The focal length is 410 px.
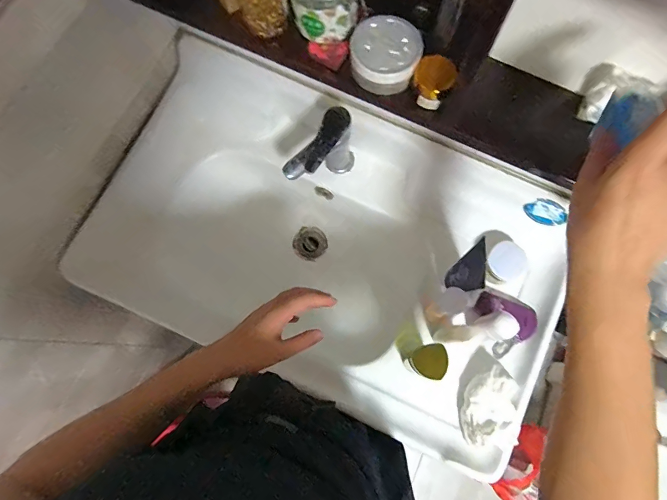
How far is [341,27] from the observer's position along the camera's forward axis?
0.463 metres

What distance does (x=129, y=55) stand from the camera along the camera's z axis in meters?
0.659

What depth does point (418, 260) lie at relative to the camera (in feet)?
2.459

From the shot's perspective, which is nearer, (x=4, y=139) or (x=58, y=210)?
(x=4, y=139)

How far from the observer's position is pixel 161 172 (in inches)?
30.02

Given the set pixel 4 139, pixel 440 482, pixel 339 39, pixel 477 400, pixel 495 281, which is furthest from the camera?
pixel 440 482

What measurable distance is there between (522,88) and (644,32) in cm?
12.4

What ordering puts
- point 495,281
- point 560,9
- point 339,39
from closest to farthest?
point 560,9 → point 339,39 → point 495,281

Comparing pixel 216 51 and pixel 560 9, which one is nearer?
pixel 560 9

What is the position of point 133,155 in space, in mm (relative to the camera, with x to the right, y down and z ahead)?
(-346, -162, 752)

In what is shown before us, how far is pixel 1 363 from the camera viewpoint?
69.1 centimetres

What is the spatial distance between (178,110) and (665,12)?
0.706 meters

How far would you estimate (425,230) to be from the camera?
0.747 meters

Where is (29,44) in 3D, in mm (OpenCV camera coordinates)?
(-335, -228, 493)

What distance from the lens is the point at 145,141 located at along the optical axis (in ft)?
2.494

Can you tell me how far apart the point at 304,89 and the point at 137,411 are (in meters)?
0.594

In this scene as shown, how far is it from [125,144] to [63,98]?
16.8 centimetres

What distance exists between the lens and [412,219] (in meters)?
0.762

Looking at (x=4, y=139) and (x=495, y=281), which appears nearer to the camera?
(x=4, y=139)

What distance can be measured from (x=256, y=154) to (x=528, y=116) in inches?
18.98

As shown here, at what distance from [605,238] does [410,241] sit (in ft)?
1.574

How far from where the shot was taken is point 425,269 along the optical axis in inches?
29.11

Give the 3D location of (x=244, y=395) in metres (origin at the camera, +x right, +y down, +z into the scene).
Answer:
(-0.097, 0.163, 0.457)
